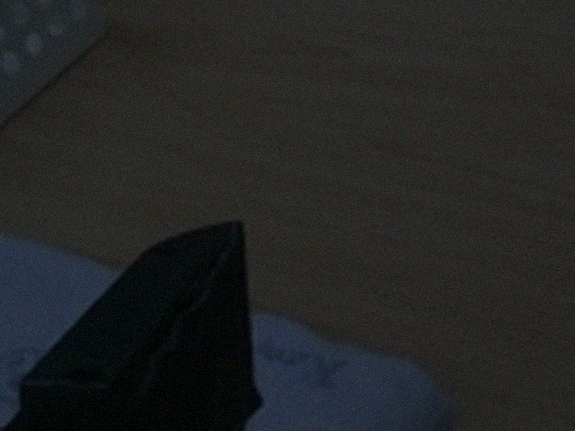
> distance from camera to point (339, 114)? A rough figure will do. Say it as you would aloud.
three hundred forty-four millimetres
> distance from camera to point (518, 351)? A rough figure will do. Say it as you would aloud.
two hundred forty-one millimetres
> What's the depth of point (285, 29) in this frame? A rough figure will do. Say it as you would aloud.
four hundred two millimetres
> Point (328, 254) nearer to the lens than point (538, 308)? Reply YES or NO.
NO
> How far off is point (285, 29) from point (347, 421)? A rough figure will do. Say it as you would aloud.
two hundred forty-two millimetres
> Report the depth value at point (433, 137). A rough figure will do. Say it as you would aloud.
three hundred twenty millimetres
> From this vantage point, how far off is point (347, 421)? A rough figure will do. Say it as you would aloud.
two hundred two millimetres
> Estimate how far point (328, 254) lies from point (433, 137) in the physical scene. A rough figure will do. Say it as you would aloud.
sixty-seven millimetres
